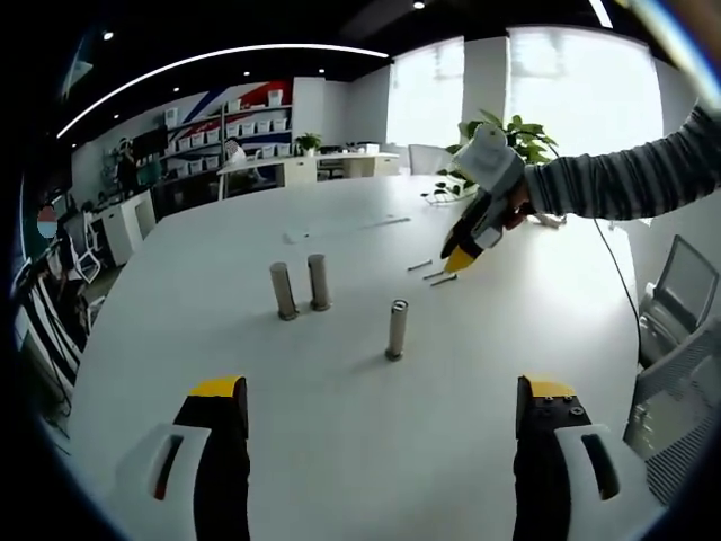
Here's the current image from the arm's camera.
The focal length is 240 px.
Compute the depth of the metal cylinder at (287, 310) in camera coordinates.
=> 256 mm
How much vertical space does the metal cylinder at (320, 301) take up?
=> 64 mm
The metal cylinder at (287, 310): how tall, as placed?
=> 64 mm
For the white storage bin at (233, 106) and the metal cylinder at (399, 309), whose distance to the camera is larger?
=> The white storage bin
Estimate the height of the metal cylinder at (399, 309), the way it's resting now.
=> 63 mm
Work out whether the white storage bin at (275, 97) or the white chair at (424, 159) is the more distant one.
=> The white storage bin
